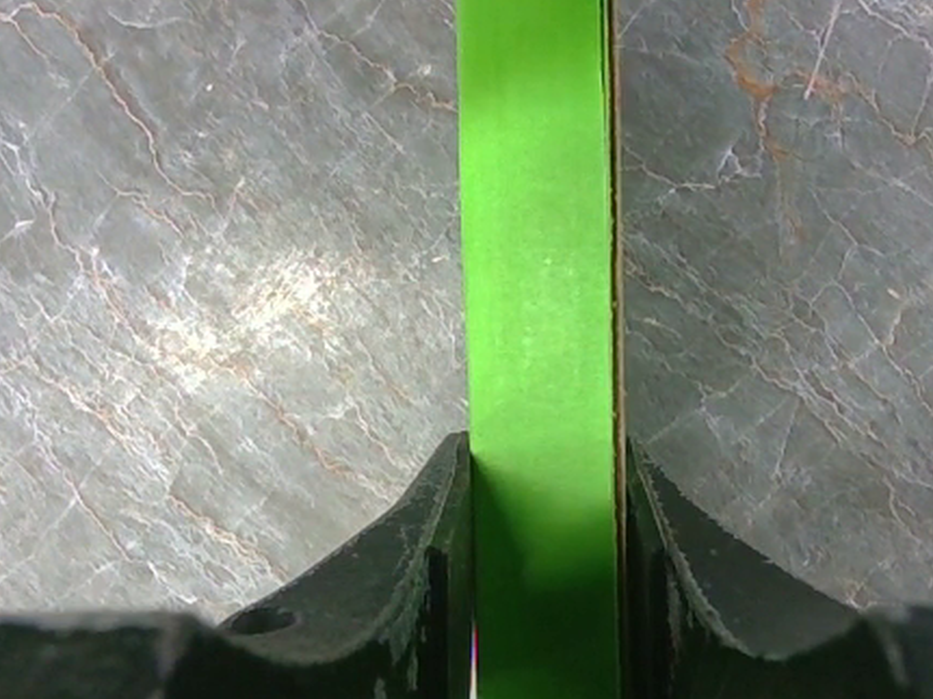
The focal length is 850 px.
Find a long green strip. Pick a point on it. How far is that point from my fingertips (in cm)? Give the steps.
Where the fingertips would meet: at (548, 457), depth: about 14.9 cm
Long green strip: at (533, 11), depth: about 12.3 cm
Ahead = object depth - fingertip depth = 12.3 - 14.9 = -2.6 cm
Right of the fingertips: about -0.2 cm
Down from the fingertips: about -6.8 cm
Distance = sqrt(ahead^2 + right^2 + down^2) = sqrt((-2.6)^2 + (-0.2)^2 + (-6.8)^2) = 7.3 cm
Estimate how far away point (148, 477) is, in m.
0.21
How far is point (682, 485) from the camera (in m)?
0.20
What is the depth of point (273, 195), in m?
0.21
